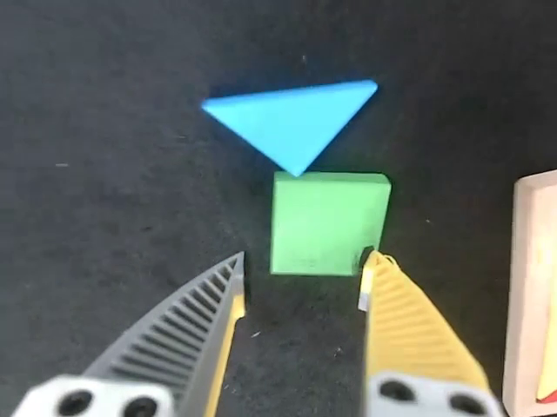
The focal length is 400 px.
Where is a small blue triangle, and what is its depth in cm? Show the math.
Location: (291, 125)
Edges: (289, 90), (299, 174)
Span in the image = sqrt((299 - 289)^2 + (174 - 90)^2) = 85 px
True span ≈ 2.5 cm
Depth = focal length * true span / span in the image = 400 * 2.5 / 85 = 11.8 cm
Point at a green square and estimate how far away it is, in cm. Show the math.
Location: (329, 215)
Edges: (272, 222), (382, 225)
Span in the image = sqrt((382 - 272)^2 + (225 - 222)^2) = 110 px
True span ≈ 3.5 cm
Depth = focal length * true span / span in the image = 400 * 3.5 / 110 = 12.7 cm
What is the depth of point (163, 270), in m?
0.136
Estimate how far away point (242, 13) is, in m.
0.098
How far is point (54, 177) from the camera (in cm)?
11.9
